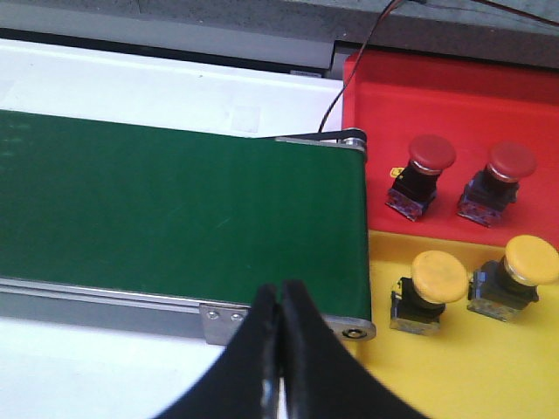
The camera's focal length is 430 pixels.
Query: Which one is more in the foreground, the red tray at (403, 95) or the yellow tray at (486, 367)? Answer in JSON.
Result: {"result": "yellow tray"}
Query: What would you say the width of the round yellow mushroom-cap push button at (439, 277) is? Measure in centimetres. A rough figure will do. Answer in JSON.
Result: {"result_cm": 4}
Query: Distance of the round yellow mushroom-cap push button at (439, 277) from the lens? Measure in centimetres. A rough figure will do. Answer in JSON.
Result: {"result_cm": 29}
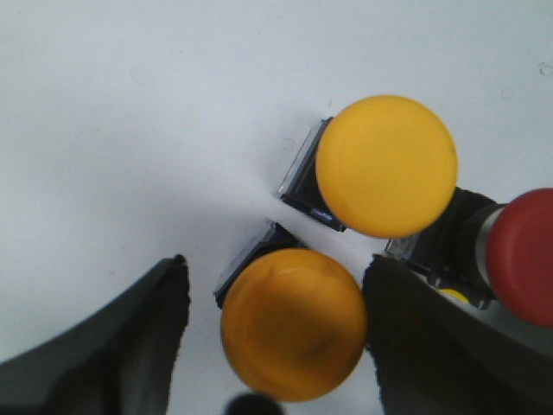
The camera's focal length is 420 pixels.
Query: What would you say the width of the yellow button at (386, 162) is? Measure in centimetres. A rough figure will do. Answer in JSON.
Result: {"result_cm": 4}
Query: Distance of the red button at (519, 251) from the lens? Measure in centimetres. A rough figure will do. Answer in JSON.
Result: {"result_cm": 12}
